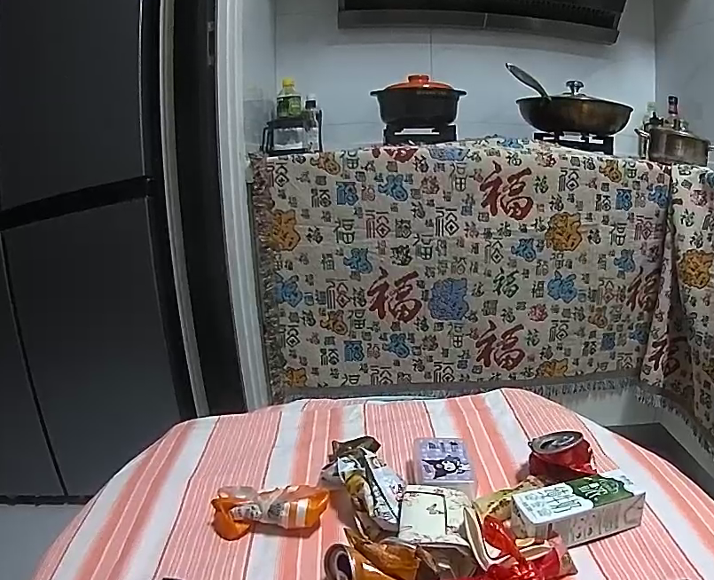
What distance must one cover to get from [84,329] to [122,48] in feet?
1.992

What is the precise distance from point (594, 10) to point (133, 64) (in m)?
1.294

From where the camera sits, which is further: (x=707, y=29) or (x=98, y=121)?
(x=707, y=29)

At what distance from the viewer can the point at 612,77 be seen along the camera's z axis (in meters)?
1.576

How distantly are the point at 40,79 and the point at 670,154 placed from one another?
4.738ft

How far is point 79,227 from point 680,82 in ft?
5.534

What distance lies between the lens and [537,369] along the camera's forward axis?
121.3 centimetres

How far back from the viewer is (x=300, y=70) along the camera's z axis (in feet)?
5.193

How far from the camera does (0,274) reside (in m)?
1.075

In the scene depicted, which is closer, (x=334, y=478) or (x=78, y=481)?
(x=334, y=478)

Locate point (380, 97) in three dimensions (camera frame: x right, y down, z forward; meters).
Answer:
(0.050, -0.509, 1.367)

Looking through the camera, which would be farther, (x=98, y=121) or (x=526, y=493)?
(x=98, y=121)

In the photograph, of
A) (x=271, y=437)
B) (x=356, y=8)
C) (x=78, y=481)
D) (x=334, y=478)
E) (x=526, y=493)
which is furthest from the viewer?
(x=356, y=8)

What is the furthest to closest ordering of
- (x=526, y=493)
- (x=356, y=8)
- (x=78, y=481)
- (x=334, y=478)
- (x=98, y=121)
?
1. (x=356, y=8)
2. (x=78, y=481)
3. (x=98, y=121)
4. (x=334, y=478)
5. (x=526, y=493)

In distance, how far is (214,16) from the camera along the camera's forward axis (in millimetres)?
981

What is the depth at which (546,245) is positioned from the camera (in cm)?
114.2

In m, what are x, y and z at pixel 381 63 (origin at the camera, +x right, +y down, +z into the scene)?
(0.057, -0.710, 1.586)

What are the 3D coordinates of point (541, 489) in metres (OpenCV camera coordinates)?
(0.164, 0.174, 0.439)

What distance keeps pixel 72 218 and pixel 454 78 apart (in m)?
1.151

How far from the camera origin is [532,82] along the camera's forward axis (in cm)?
118.9

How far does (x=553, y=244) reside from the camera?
114.1 cm

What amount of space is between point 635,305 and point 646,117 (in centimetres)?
82.7

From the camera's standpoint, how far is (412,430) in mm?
615
